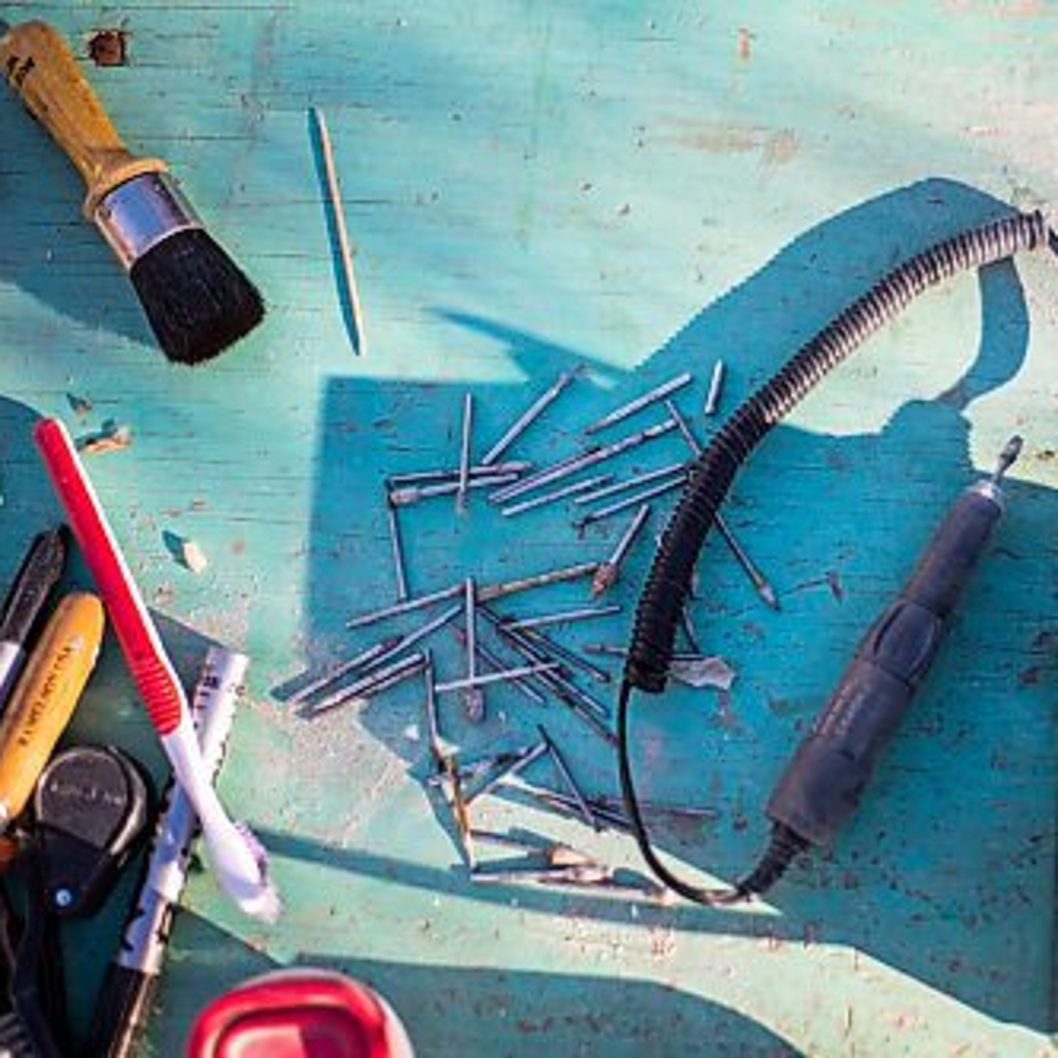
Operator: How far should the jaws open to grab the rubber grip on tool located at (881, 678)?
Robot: 25 mm
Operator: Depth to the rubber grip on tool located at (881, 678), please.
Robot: 828 mm
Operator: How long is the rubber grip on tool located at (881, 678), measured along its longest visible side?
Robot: 135 mm
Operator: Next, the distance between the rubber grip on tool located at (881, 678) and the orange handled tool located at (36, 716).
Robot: 295 mm
